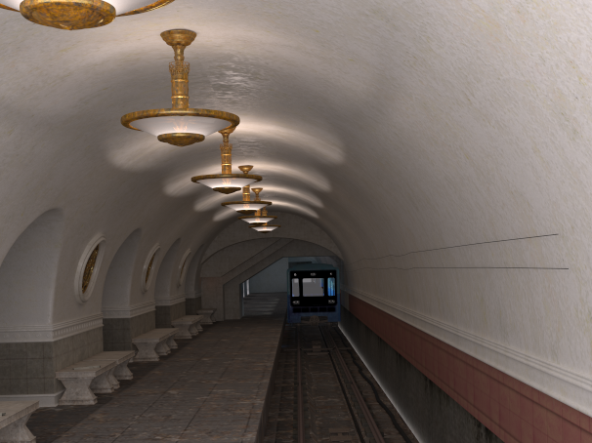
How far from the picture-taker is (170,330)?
21.3m

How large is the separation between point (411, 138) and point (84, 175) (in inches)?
202

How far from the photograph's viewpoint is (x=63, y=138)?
9627mm

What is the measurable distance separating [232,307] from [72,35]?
27.3m

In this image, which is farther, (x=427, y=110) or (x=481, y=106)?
(x=427, y=110)

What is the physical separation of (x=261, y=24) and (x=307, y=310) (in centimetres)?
2864

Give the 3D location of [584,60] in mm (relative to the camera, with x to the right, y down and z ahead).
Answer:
(1316, -730, 3996)

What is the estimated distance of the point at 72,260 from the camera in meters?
13.6

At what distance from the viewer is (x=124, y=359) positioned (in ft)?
49.6

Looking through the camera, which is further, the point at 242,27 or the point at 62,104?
the point at 62,104

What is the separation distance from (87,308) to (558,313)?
1050 centimetres

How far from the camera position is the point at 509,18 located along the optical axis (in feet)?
14.3

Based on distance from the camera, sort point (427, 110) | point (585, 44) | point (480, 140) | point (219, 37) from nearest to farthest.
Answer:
point (585, 44) < point (480, 140) < point (427, 110) < point (219, 37)

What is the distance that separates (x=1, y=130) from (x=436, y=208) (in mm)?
4512

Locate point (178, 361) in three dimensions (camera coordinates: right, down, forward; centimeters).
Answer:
(-256, 305, 1871)

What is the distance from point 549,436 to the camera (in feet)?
21.5

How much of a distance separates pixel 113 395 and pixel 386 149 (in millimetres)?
6771

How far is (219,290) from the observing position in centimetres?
3305

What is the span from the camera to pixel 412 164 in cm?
905

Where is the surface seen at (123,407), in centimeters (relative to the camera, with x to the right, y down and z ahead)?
(-253, 272, 1256)

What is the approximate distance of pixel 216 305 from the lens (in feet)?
108

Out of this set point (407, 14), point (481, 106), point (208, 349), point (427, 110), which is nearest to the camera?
point (407, 14)
